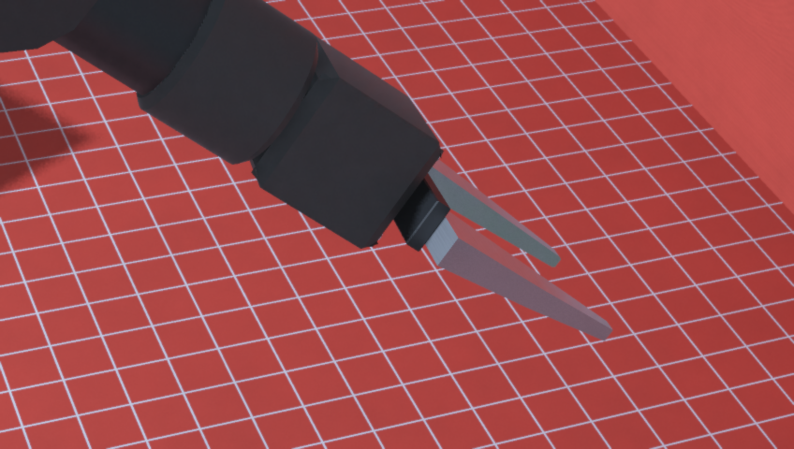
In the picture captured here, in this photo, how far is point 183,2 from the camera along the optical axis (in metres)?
0.60

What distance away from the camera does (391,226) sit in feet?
3.40

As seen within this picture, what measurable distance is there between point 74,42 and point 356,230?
0.377ft

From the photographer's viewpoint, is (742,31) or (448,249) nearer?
(448,249)

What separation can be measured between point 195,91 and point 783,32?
21.36 inches

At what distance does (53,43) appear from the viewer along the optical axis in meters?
1.16

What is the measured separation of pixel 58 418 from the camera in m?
0.89

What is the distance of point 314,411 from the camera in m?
0.91

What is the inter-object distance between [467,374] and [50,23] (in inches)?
16.13

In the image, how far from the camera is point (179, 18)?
1.963 ft

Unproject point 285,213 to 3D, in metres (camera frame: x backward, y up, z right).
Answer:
(-1.038, 0.006, -0.063)

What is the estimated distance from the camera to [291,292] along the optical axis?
98.3 cm

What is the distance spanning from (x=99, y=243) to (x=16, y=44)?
1.386ft

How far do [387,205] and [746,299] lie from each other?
1.412 ft

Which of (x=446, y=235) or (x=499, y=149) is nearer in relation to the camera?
(x=446, y=235)

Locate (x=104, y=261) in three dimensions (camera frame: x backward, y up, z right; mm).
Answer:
(-990, -20, -158)

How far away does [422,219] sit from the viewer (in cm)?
61.8

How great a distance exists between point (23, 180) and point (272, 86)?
467 mm

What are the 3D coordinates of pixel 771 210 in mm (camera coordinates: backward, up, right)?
(-1081, 9, 221)

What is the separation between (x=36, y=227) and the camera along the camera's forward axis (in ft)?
3.31
